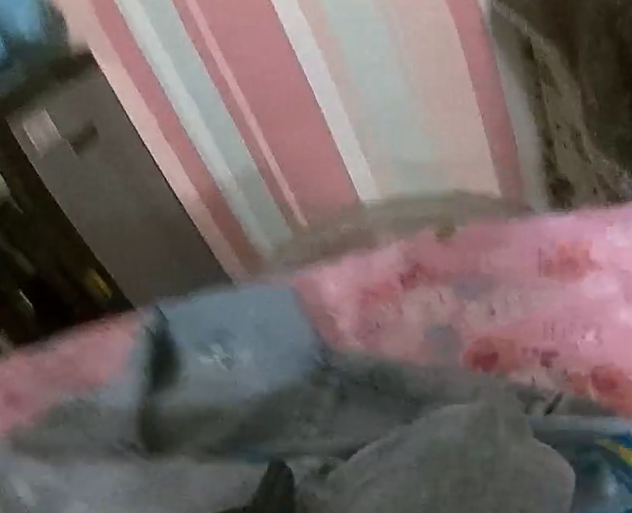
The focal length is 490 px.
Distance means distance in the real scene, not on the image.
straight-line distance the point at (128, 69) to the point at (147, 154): 167 mm
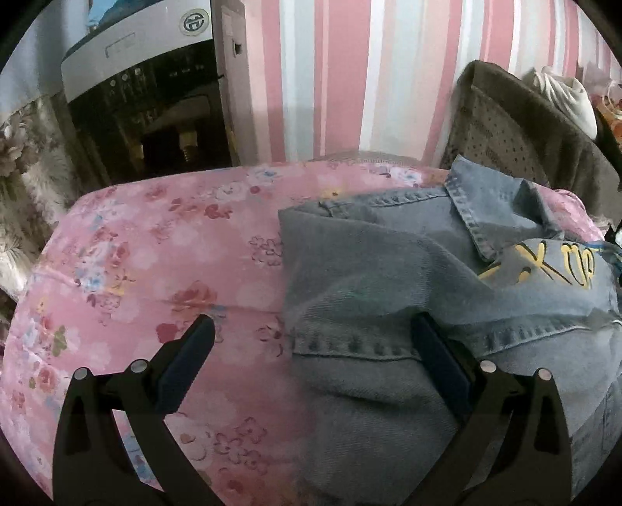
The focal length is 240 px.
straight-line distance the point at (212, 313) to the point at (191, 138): 405 mm
